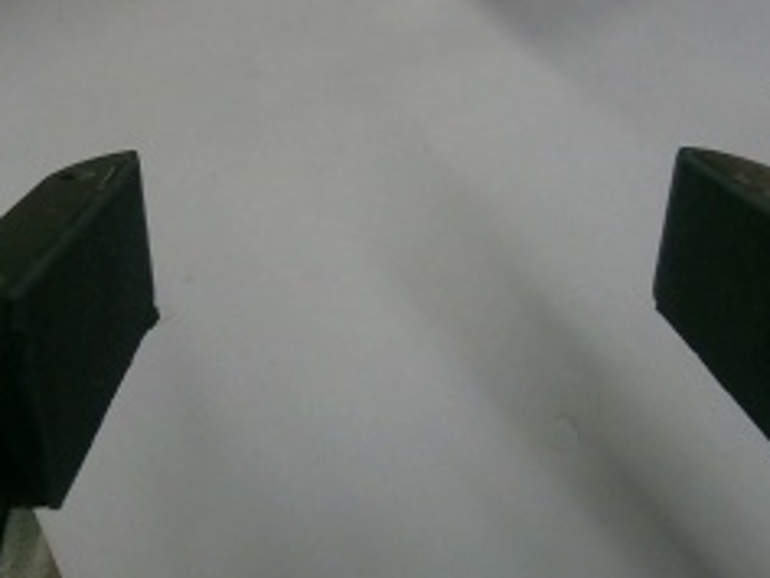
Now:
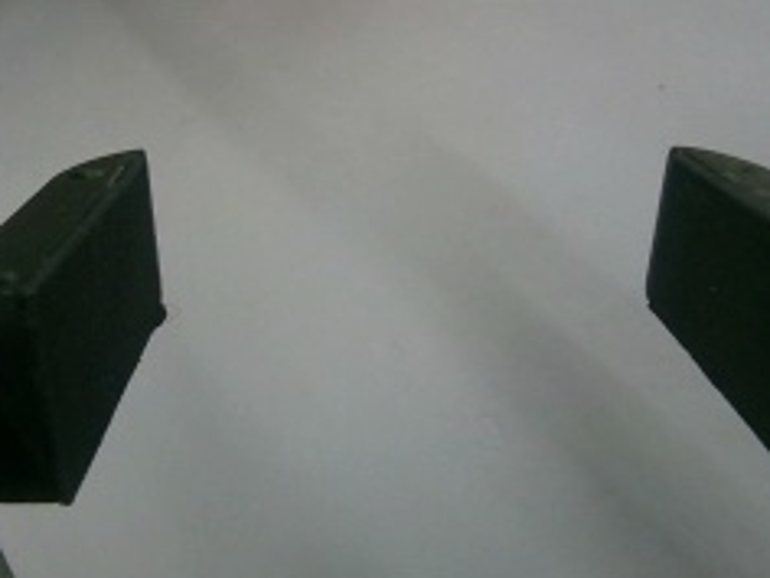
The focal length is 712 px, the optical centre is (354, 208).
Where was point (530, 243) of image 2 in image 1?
[620, 239]
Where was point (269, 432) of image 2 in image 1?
[322, 409]
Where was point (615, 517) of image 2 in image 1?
[697, 541]
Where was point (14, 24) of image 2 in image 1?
out of view
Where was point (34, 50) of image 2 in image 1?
out of view
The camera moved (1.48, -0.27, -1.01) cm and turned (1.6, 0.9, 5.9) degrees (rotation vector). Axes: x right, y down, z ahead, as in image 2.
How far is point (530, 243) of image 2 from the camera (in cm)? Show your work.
Match in image 1: (620, 239)
Lens distortion: small
With the camera's turn undone = (620, 239) rotated by (-1.6, -0.9, -5.9) degrees = (610, 232)
Shift in x = 610 - 530 = 80 px
Pixels from centre = 610 - 354 = 256 px
Depth = (focal length * move right - pixels from centre * move ahead) / shift = (712 * 1.48 - 256 * (-1.01)) / 80 = (1053.76 - (-258.56)) / 80 = 1312.32 / 80 = 16.4 cm
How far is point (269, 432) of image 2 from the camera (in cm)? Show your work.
Match in image 1: (322, 409)
Lens distortion: small
With the camera's turn undone = (322, 409) rotated by (-1.6, -0.9, -5.9) degrees = (333, 434)
Shift in x = 333 - 269 = 64 px
Pixels from centre = 333 - 354 = -21 px
Depth = (focal length * move right - pixels from centre * move ahead) / shift = (712 * 1.48 - (-21) * (-1.01)) / 64 = (1053.76 - 21.21) / 64 = 1032.55 / 64 = 16.1 cm
